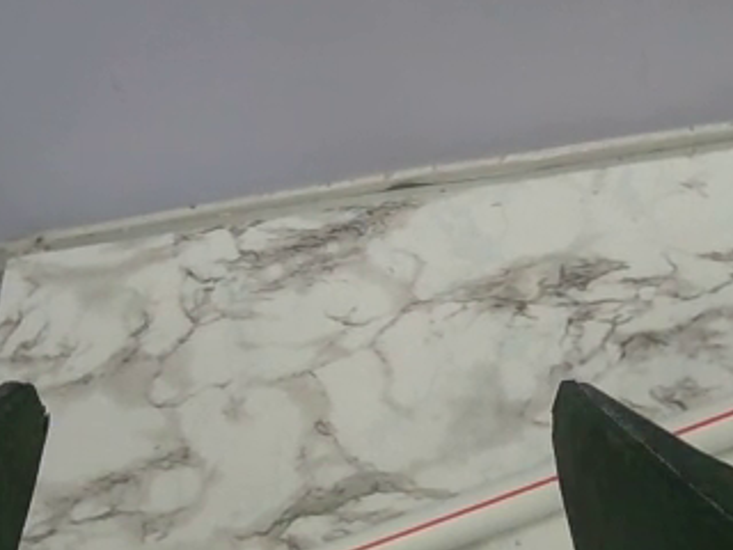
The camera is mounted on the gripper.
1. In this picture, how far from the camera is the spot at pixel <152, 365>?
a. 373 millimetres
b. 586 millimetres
b
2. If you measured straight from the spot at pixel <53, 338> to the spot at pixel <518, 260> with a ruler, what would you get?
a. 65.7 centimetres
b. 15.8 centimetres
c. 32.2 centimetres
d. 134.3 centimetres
c
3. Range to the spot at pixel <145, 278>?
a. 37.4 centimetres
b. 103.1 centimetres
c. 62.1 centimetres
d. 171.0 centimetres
c
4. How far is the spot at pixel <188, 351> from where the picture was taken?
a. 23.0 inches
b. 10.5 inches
a
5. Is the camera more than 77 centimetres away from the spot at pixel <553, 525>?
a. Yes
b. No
b
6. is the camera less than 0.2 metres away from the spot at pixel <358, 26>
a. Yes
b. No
b
